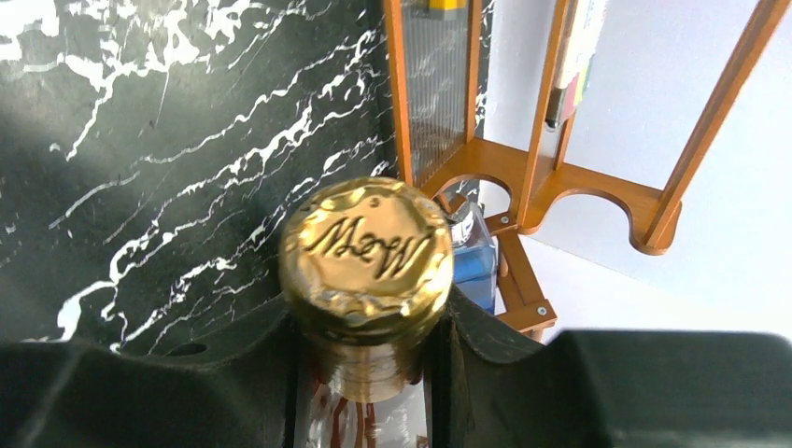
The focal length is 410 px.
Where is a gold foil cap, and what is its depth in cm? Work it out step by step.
Location: (367, 257)
Edge pixels: (294, 316), (452, 256)
Span in the image = sqrt((452 - 294)^2 + (316 - 256)^2) = 169 px
Physical span ≈ 3.3 cm
Distance = focal length * physical span / span in the image = 410 * 3.3 / 169 = 8.0 cm
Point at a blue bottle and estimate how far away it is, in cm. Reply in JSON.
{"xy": [473, 245], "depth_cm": 33.8}
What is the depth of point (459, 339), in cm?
8.0
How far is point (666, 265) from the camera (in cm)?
70.4
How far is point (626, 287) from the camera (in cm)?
74.3
